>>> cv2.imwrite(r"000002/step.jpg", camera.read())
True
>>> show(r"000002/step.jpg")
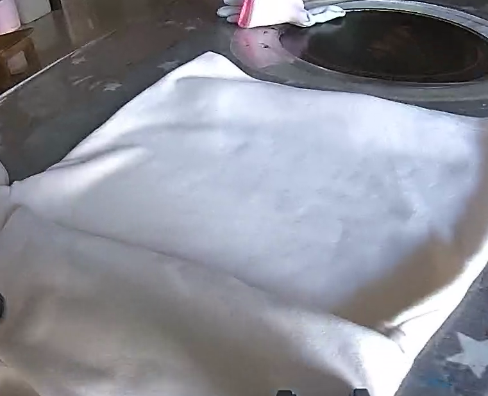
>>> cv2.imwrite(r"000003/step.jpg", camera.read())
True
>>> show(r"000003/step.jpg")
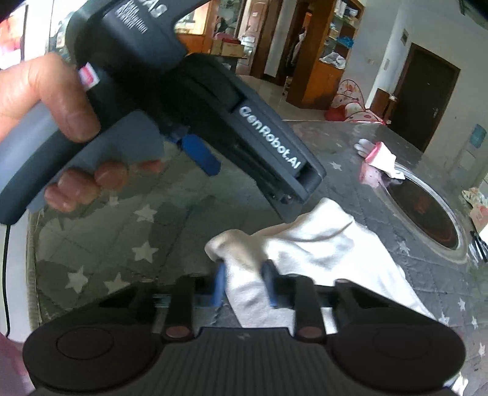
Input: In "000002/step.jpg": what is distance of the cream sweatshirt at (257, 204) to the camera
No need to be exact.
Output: Estimated at 0.26 m.
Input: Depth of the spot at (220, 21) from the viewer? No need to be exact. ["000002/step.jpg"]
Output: Somewhere near 0.55 m.
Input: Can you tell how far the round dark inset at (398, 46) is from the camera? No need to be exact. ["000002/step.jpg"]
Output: I'd estimate 0.45 m.
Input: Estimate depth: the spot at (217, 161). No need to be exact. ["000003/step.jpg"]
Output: It's 0.23 m away.
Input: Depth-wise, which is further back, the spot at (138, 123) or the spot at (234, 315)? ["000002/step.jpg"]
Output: The spot at (138, 123) is deeper.
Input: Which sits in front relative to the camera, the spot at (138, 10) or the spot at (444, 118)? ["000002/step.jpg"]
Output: The closer one is the spot at (444, 118).
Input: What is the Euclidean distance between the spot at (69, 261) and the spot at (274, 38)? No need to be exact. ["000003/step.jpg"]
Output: Just about 5.10 m.
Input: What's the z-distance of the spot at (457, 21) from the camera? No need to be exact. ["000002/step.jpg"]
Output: The camera is 0.51 m from the spot at (457, 21).
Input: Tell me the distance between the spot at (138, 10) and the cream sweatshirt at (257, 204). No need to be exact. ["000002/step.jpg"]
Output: They're about 3.39 m apart.
